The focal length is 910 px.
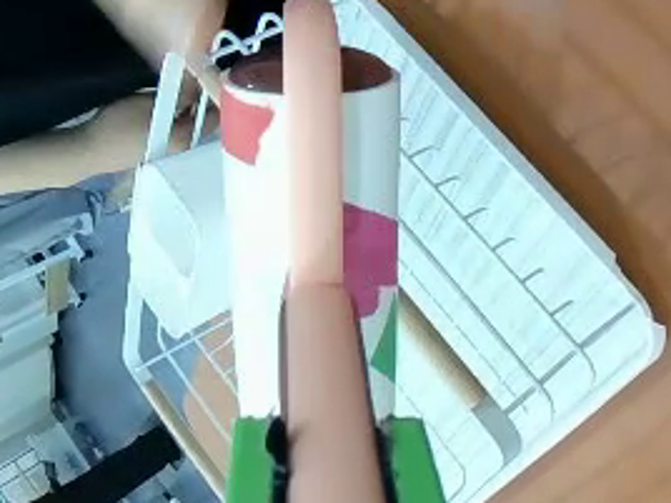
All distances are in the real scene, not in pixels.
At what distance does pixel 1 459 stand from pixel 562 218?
17.191 ft

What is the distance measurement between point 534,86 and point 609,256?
10.5 centimetres

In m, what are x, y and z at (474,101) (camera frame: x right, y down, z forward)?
(0.085, -0.092, 0.549)

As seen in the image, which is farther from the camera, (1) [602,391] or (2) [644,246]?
(1) [602,391]

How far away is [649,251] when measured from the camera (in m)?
0.486

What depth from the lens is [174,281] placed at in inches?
24.63

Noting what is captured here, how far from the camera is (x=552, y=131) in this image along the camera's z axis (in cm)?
50.7

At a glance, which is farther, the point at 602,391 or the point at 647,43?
the point at 602,391

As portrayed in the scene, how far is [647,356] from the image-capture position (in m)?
0.496

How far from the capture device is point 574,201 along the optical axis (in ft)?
1.690

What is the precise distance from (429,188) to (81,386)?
15.757 ft

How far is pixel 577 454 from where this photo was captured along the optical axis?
2.000 feet

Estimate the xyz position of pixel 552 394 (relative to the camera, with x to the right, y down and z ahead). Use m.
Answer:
(0.145, 0.096, 0.596)

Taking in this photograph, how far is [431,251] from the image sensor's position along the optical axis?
2.090 feet

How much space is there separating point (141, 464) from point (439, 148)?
3.817 meters

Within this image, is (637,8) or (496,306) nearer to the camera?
(637,8)

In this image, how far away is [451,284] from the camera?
63.6 cm
